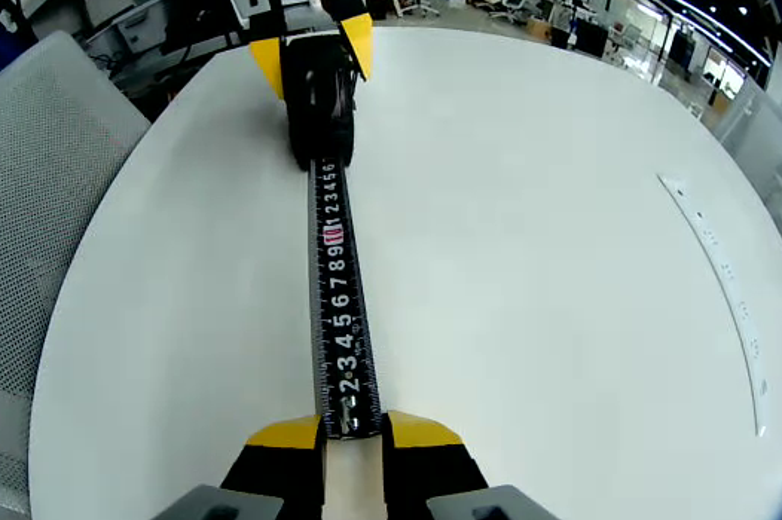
**Question:** Tell me if the ribbed black plastic tape measure seen at (345, 379) would slide into a 4 cm opening without touching the sides.
**Answer:** Yes.

